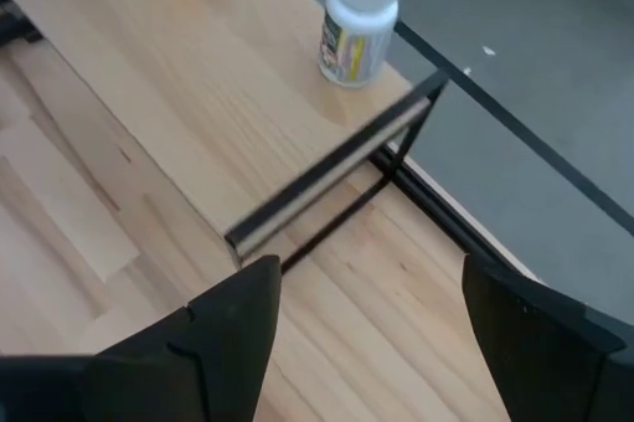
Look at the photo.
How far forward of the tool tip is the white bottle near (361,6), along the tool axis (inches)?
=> Looks like 7.1in.
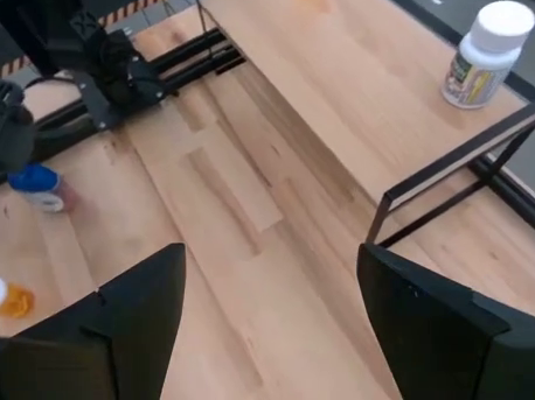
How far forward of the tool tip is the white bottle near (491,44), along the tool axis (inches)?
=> Looks like 10.2in.
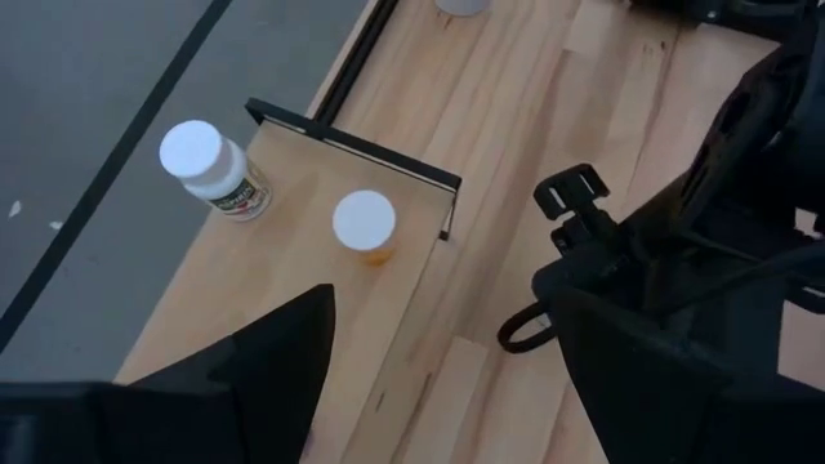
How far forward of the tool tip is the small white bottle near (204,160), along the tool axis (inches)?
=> Looks like 7.4in.
